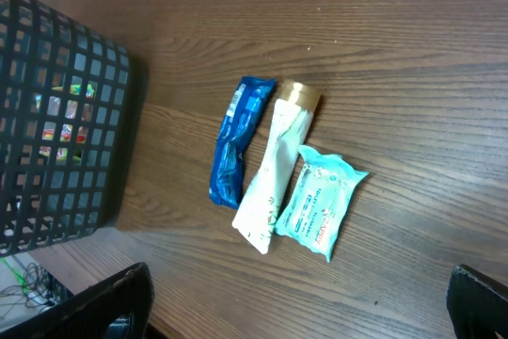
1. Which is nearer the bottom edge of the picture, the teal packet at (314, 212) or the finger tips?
The finger tips are closer to the bottom edge than the teal packet at (314, 212).
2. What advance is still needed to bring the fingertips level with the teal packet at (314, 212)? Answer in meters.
Approximately 0.224 m.
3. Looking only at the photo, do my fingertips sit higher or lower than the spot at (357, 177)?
In the photo, the fingertips appear lower than the spot at (357, 177).
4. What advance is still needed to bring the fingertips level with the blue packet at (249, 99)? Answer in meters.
Approximately 0.340 m.
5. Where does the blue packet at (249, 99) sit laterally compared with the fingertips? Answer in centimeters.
6.8 cm to the left, approximately.
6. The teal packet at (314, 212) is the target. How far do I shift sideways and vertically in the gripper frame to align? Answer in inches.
Move the gripper 0.7 in to the right and 4.7 in down.
